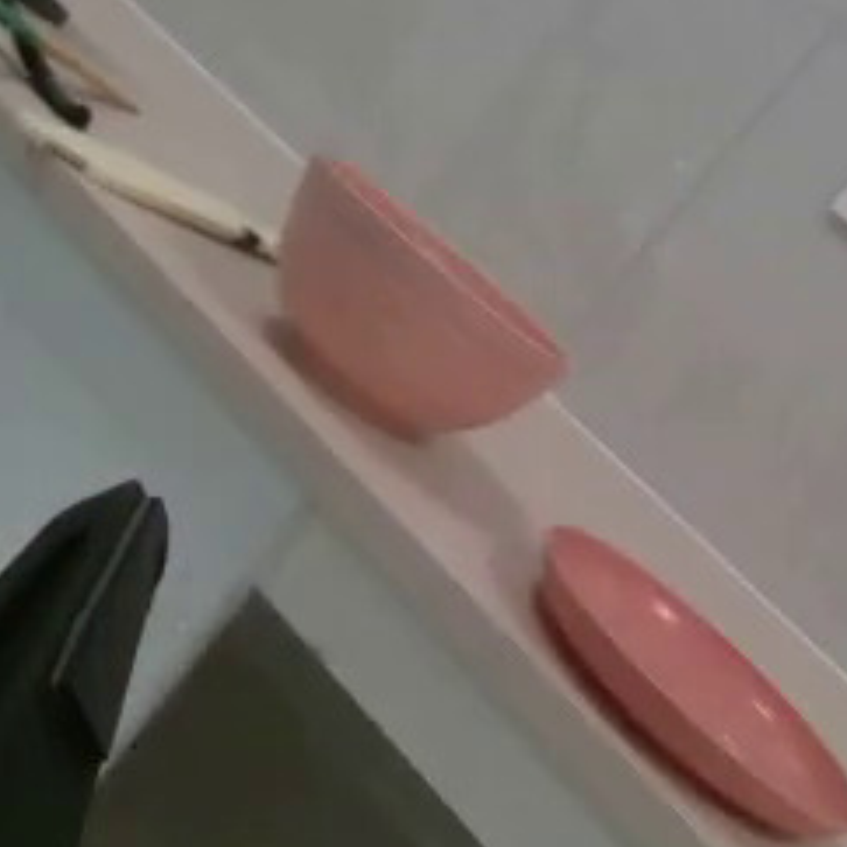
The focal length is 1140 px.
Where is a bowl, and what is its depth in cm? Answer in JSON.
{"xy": [407, 306], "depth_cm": 46.4}
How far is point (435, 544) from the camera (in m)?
0.427
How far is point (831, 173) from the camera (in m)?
0.990
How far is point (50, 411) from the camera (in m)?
0.515
